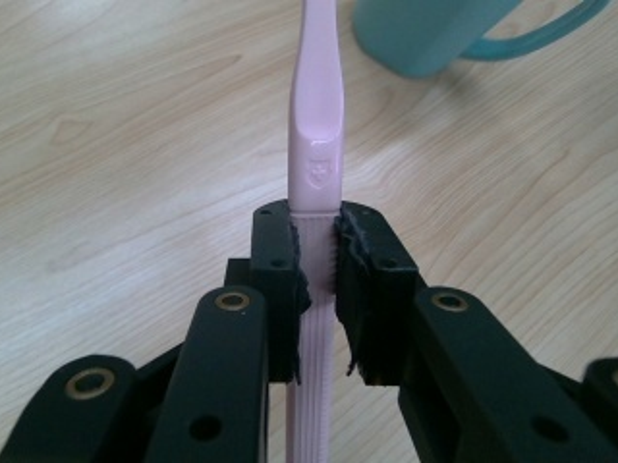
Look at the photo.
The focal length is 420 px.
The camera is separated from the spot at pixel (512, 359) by 64 mm.
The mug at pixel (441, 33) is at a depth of 235 mm.
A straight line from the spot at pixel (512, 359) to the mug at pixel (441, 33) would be 217 mm long.
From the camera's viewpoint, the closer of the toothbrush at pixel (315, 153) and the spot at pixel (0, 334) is the toothbrush at pixel (315, 153).
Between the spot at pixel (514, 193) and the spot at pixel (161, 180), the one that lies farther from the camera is the spot at pixel (514, 193).
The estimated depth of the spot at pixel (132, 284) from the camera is 184 mm.
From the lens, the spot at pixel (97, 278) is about 180 mm away.
